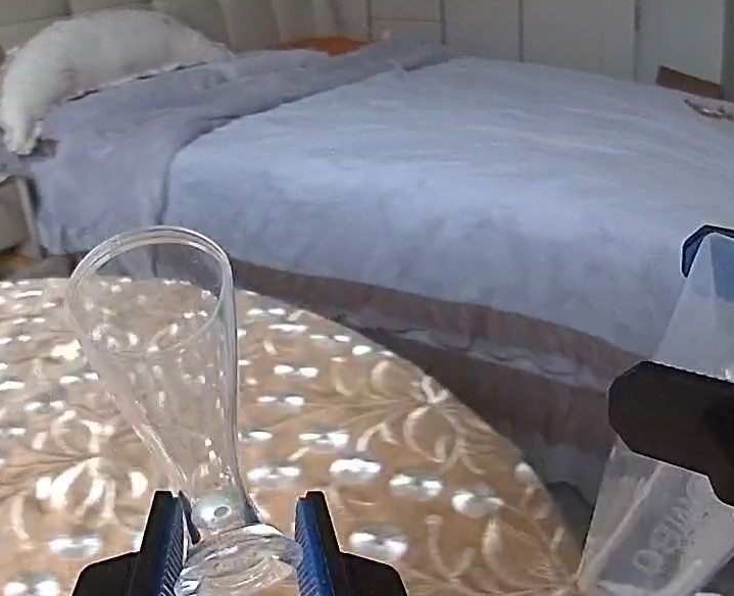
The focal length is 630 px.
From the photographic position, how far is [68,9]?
1525 mm

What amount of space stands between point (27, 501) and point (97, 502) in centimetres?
4.1

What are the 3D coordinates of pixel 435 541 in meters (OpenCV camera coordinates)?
(0.036, 0.113, 0.282)

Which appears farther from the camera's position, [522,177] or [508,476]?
[522,177]

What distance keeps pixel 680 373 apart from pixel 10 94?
1521 millimetres

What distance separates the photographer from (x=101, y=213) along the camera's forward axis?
1.198 m

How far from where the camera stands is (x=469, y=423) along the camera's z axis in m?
0.358

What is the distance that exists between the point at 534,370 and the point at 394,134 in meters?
0.509

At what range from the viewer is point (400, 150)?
1054mm

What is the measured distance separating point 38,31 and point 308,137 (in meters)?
0.929

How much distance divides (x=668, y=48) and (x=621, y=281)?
3365mm

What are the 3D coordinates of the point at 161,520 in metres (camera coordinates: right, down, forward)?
(-0.035, 0.039, 0.102)

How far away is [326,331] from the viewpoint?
0.450 meters

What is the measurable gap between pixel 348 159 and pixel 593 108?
2.875ft

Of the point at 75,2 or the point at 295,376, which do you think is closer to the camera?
the point at 295,376

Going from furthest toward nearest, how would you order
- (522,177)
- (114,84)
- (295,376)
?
1. (114,84)
2. (522,177)
3. (295,376)

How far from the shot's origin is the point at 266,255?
1077 millimetres

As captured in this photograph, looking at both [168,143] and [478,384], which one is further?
[168,143]

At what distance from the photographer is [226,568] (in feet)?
0.357

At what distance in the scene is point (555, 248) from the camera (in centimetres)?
84.3

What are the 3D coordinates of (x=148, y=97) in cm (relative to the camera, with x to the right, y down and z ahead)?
(-48.9, -48.0, 135.6)

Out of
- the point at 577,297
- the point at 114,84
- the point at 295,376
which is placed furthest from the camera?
the point at 114,84

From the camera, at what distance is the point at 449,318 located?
3.136 ft
